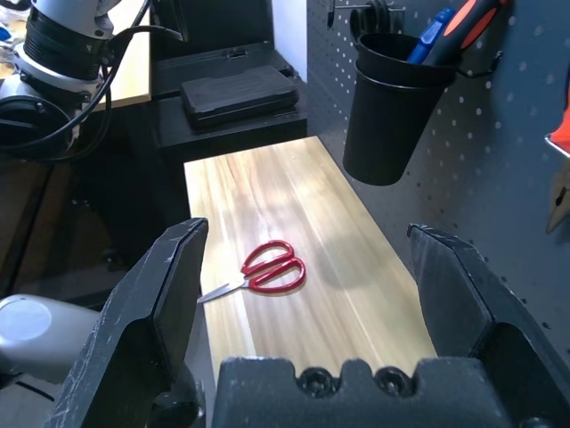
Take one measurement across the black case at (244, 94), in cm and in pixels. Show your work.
Physical span ≈ 34.3 cm
Endpoints: (185, 106), (294, 84)
Span in pixels = √((294 - 185)² + (106 - 84)²) = 111 px
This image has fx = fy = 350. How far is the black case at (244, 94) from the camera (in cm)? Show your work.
Depth = focal length · physical span / span in pixels = 350 · 34.3 / 111 = 108.2 cm
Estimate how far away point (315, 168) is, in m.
0.696
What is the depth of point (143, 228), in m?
1.116
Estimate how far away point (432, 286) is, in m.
0.105
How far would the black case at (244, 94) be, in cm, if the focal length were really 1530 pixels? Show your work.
Depth = focal length · physical span / span in pixels = 1530 · 34.3 / 111 = 472.8 cm
